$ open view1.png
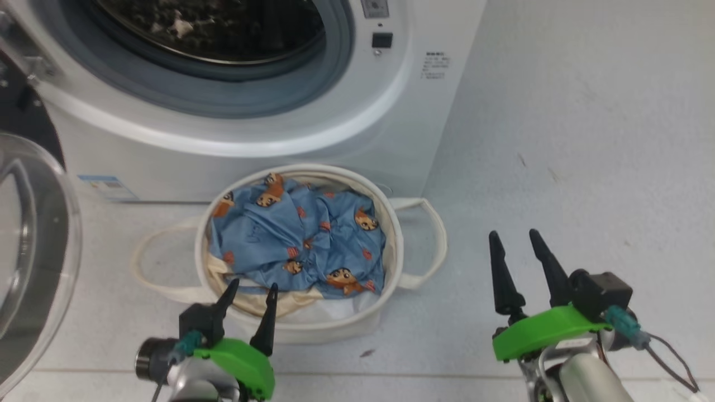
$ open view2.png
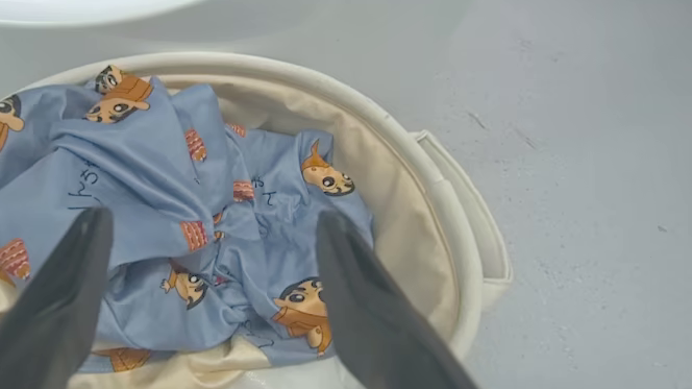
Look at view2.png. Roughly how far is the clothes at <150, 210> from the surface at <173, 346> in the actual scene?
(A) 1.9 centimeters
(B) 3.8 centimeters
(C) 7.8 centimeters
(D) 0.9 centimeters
(C) 7.8 centimeters
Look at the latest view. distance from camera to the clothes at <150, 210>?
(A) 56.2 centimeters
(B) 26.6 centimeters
(B) 26.6 centimeters
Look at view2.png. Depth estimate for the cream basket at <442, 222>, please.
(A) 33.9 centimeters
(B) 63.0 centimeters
(A) 33.9 centimeters
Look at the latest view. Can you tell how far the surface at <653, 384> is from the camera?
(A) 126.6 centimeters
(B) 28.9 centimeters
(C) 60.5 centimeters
(C) 60.5 centimeters
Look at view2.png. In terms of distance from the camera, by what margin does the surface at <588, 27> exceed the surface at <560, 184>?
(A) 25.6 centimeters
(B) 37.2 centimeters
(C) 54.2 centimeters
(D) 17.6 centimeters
(A) 25.6 centimeters
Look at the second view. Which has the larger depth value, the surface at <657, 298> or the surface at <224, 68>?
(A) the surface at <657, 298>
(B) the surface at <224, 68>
(A) the surface at <657, 298>
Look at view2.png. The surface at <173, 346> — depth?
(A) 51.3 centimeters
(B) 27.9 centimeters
(B) 27.9 centimeters
